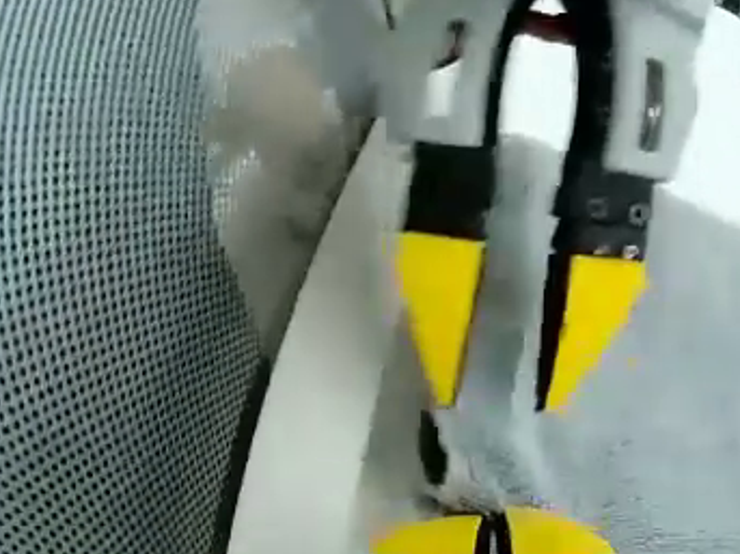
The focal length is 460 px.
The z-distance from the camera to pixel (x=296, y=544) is 12.9 cm.
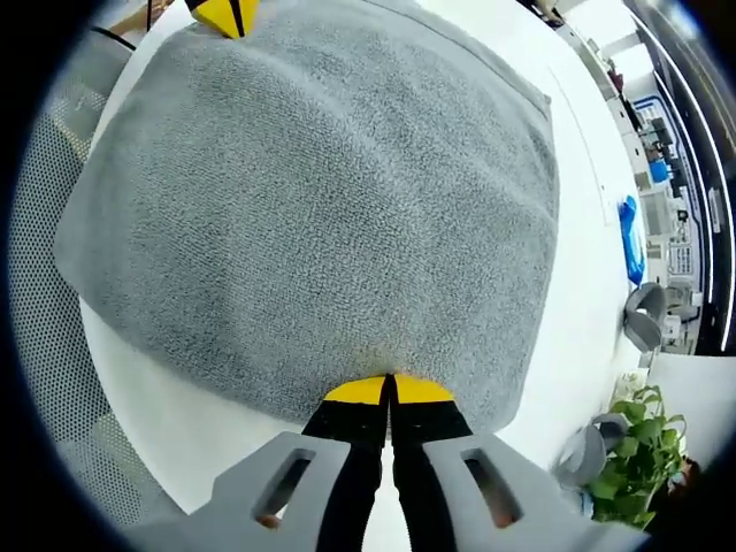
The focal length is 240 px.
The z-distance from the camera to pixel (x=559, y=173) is 18.8 cm.
